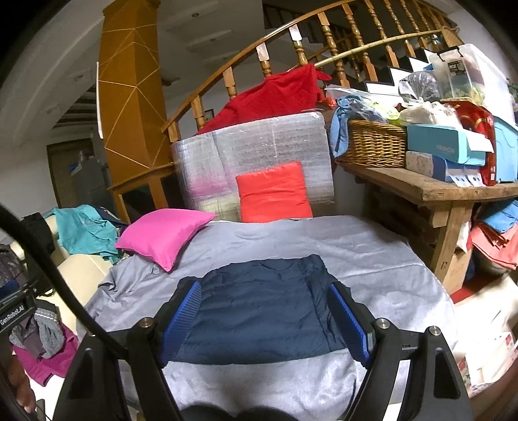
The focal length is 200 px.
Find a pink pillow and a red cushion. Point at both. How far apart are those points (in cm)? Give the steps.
Pink pillow: pixel (159, 234), depth ~ 77.3 cm
Red cushion: pixel (274, 193), depth ~ 111.1 cm
Difference across the image ~ 55.5 cm
Depth difference = 111.1 - 77.3 = 33.8 cm
Total distance = sqrt(difference across the image**2 + depth difference**2) = sqrt(55.5**2 + 33.8**2) = 65.0 cm
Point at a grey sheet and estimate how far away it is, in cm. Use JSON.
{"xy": [373, 260], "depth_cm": 57.1}
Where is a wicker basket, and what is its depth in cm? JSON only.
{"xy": [376, 143], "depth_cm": 68.7}
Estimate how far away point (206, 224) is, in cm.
99.4
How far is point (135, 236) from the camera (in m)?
0.77
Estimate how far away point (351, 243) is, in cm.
69.1
